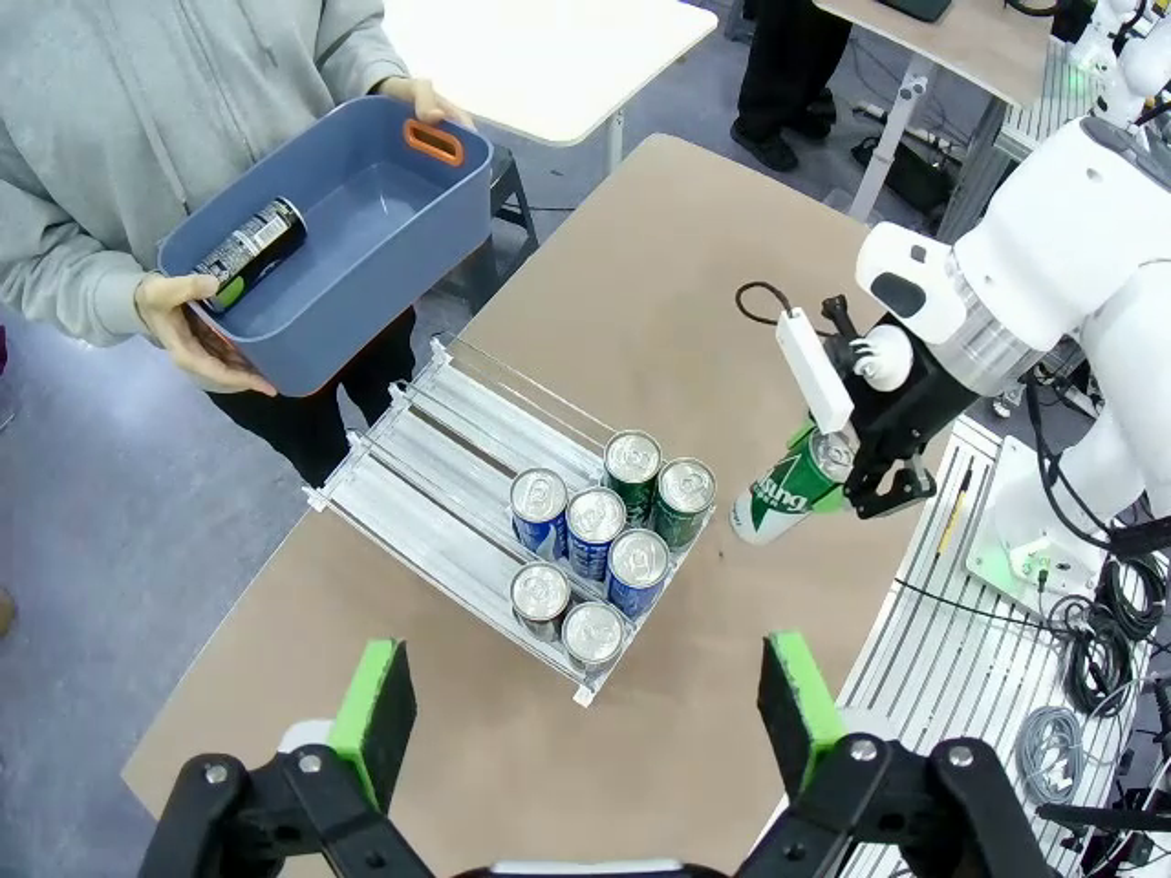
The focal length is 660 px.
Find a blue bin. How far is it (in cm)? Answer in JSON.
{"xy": [388, 191], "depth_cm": 65.6}
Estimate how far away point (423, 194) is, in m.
0.65
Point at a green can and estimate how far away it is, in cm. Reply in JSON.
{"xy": [685, 498], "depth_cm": 56.3}
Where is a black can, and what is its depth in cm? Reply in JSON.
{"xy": [269, 236], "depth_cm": 55.4}
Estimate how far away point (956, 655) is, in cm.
76.8
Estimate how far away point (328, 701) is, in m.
0.61
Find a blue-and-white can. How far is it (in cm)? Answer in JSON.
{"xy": [538, 494], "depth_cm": 56.6}
